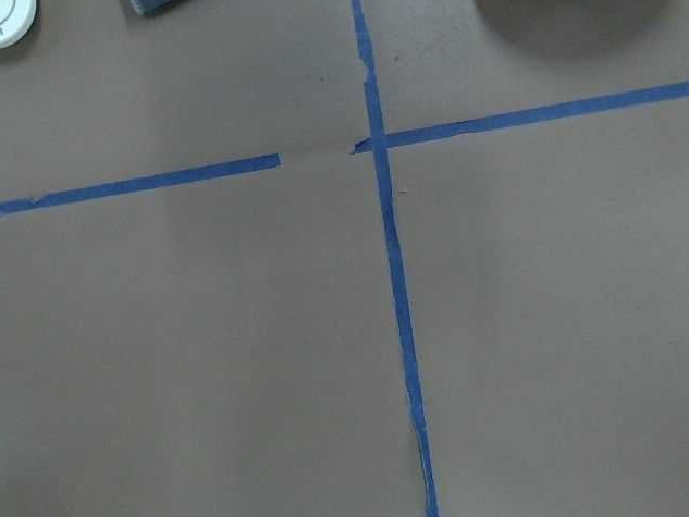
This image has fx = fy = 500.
(1) what depth is point (x=396, y=447) at
Reply in plain English.
Solution: The depth is 0.348 m.
(2) Give an estimate of the distance between point (x=396, y=447) and point (x=367, y=353). Reply in plain English.
Solution: I'd say 0.068 m.
(3) I need the actual distance from point (x=56, y=57) to point (x=98, y=324), not the on-screen one. Reply in plain English.
Solution: It comes to 0.207 m.
(4) Quick one: depth of point (x=131, y=50)? Reply in plain English.
Solution: 0.377 m from the camera.
(5) What's the distance from my viewpoint to point (x=367, y=353)? Reply in plain English.
Solution: 0.352 m.
